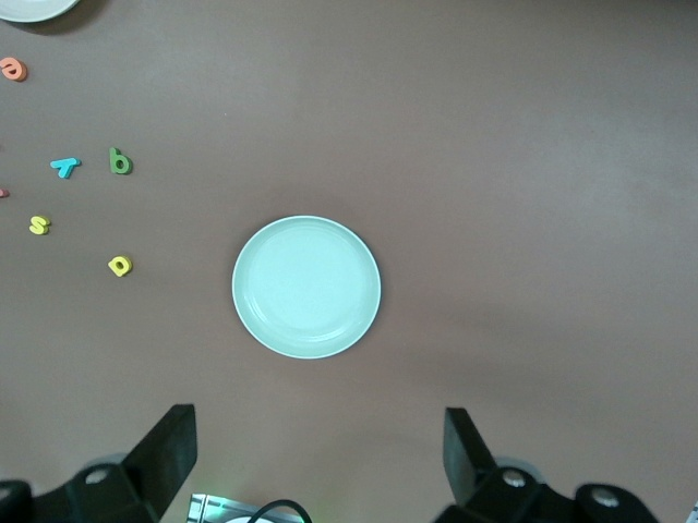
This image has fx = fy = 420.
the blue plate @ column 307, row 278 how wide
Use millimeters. About 198 millimeters.
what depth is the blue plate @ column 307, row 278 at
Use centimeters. About 58.0 centimeters.
